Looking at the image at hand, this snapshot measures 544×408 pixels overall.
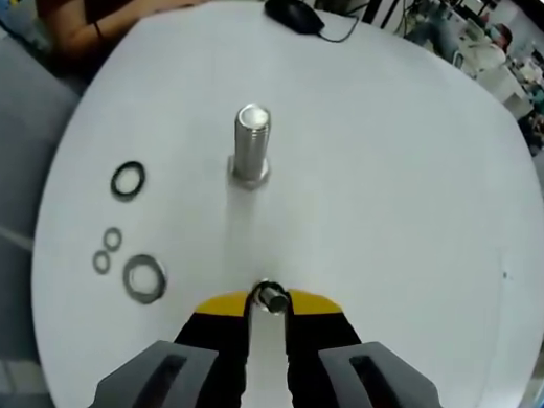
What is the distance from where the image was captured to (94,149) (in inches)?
6.23

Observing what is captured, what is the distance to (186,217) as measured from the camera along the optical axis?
153mm

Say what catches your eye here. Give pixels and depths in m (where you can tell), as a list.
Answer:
- large bolt (252, 155): 0.129 m
- small bolt (271, 297)

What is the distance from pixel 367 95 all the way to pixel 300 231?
18.2cm

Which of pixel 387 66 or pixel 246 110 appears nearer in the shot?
pixel 246 110

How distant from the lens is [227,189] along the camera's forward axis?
0.163m

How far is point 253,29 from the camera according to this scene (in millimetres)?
240

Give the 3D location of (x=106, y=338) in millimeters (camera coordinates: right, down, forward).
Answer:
(-127, 108, 112)

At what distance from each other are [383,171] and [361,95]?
98mm

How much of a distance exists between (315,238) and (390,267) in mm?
73

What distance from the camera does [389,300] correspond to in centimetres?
15.2

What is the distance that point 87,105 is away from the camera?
172 millimetres

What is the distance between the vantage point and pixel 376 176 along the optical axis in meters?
0.185

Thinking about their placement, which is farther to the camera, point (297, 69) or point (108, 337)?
point (297, 69)

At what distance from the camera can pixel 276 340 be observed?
0.134 metres

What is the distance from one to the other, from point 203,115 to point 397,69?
0.298 metres

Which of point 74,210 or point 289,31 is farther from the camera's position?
point 289,31

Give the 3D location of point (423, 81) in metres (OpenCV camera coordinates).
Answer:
(0.258, -0.200, 0.264)
